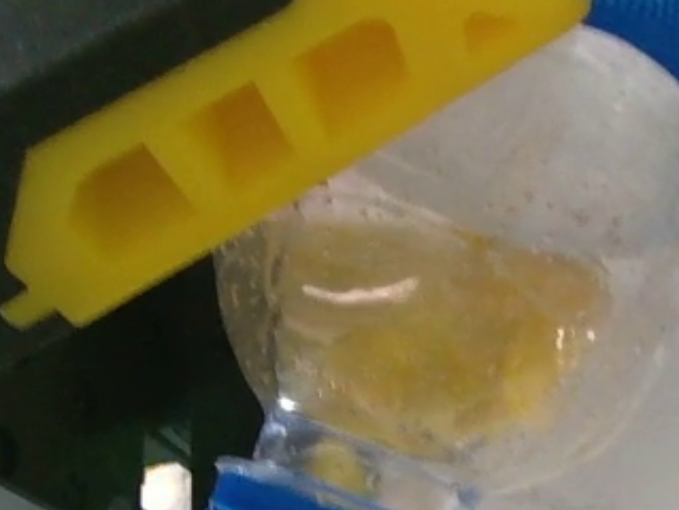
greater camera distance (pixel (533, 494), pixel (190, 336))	pixel (533, 494)
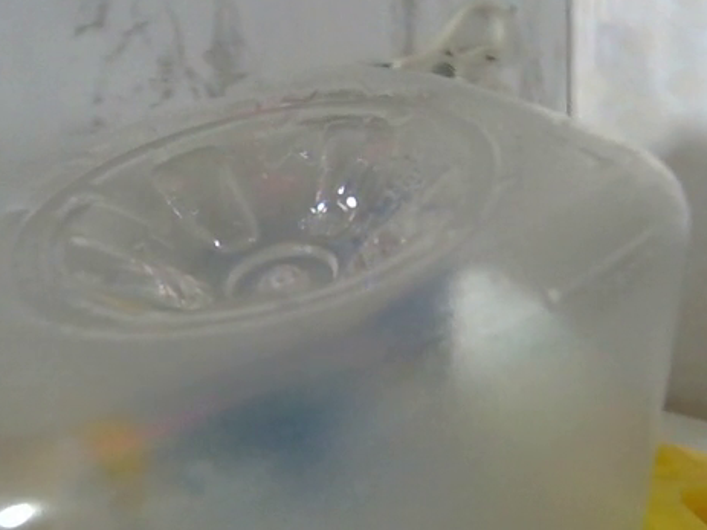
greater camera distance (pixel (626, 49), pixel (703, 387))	pixel (703, 387)
